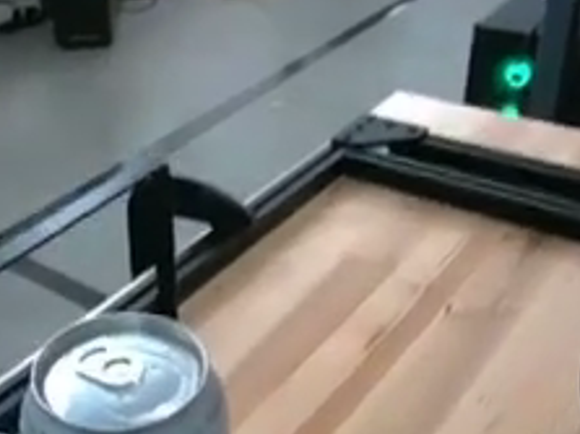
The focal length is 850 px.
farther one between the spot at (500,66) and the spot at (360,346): the spot at (500,66)
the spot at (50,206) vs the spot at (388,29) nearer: the spot at (50,206)
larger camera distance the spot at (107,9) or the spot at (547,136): the spot at (107,9)
